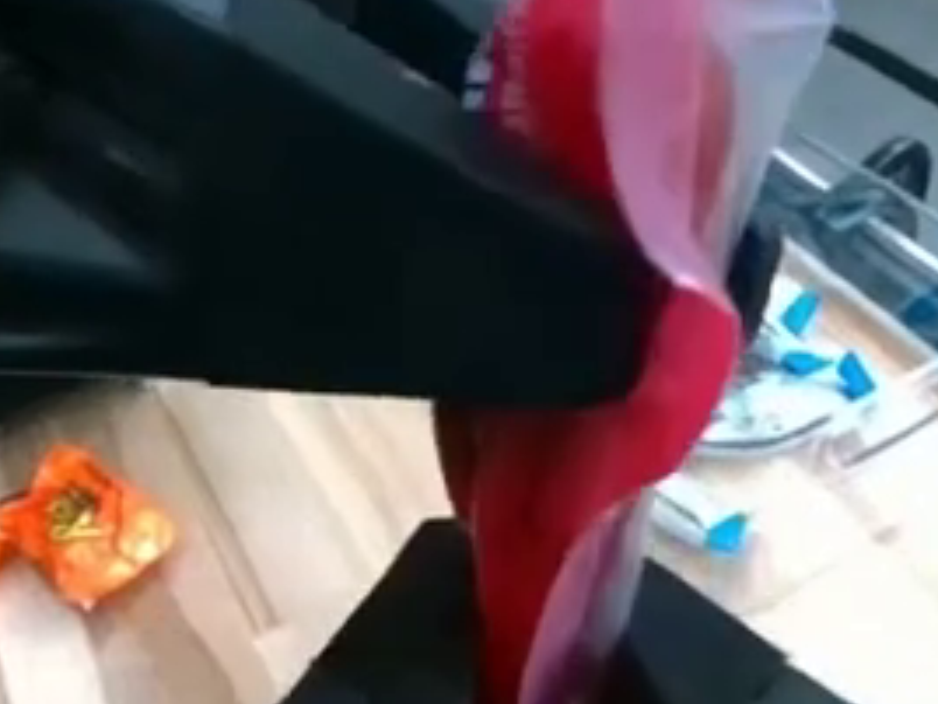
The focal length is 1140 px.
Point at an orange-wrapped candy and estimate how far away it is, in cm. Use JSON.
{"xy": [96, 534], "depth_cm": 43.9}
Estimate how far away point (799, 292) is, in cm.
50.8
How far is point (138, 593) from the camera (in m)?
0.444
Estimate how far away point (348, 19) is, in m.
0.114
